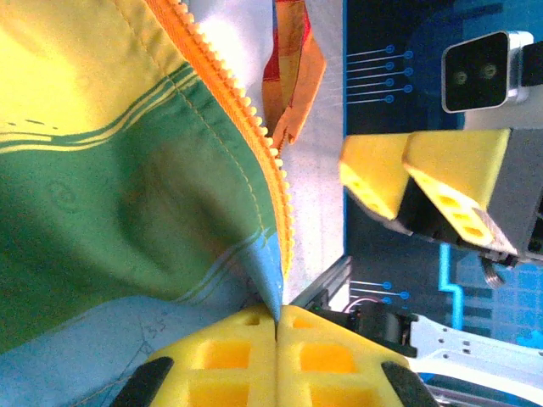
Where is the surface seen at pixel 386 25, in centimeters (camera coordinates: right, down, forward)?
(26.2, -40.6, 74.6)

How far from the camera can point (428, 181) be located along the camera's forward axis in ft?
0.466

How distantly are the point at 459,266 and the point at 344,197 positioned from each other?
28.5 cm

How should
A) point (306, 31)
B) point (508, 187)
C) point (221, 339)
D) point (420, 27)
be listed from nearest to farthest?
point (221, 339)
point (508, 187)
point (306, 31)
point (420, 27)

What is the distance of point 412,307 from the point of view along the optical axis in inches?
29.28

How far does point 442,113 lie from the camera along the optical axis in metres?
0.707

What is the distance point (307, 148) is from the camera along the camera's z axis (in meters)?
0.511

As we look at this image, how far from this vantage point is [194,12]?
0.224 meters

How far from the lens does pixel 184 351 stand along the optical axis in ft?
0.217

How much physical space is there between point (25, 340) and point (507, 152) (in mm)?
182

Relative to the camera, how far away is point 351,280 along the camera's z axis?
0.799 metres

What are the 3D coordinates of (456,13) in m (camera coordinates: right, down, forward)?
(0.390, -0.398, 0.687)

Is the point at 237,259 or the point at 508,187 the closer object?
the point at 237,259

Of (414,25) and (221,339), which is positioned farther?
(414,25)

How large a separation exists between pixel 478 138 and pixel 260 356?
0.404 feet

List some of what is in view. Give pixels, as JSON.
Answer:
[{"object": "orange zipper", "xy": [245, 128]}]

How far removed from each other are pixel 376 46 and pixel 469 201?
2.422 ft

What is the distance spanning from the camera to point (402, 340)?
1.423 ft
